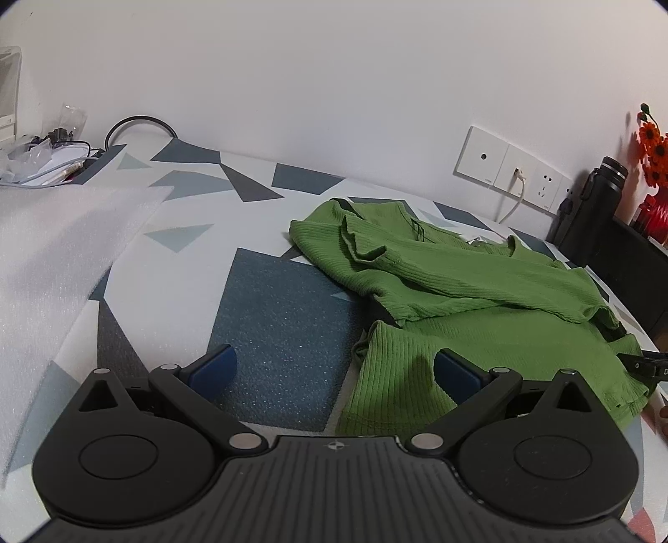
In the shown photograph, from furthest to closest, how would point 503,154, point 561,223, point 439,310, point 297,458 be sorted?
point 561,223 > point 503,154 > point 439,310 > point 297,458

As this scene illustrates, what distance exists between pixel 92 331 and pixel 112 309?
0.022 meters

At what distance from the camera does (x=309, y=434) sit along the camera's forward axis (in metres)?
0.134

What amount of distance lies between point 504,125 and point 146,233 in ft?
1.864

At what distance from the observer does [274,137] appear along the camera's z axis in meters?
0.451

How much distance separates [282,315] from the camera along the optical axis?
0.197m

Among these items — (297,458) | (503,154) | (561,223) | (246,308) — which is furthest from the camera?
(561,223)

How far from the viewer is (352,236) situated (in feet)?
0.846

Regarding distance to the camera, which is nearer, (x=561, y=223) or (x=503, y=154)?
(x=503, y=154)

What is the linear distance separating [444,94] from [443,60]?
0.200ft

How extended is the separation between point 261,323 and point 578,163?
0.706m

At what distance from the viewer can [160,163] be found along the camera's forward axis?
369mm

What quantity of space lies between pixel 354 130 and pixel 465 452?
0.484 m

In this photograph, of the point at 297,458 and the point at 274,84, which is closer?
the point at 297,458

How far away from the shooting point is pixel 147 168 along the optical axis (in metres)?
0.348

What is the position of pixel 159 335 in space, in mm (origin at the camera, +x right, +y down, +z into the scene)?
(-99, 33, 154)

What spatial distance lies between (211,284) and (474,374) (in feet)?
0.559

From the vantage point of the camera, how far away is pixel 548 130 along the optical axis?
1.483 ft

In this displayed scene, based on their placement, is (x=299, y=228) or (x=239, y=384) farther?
(x=299, y=228)

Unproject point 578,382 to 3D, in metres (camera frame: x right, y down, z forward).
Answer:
(0.079, 0.034, 0.073)

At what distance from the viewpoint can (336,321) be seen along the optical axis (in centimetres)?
20.7

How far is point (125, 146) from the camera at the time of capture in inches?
14.71

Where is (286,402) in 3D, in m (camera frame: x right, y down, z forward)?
(-0.024, 0.063, 0.146)
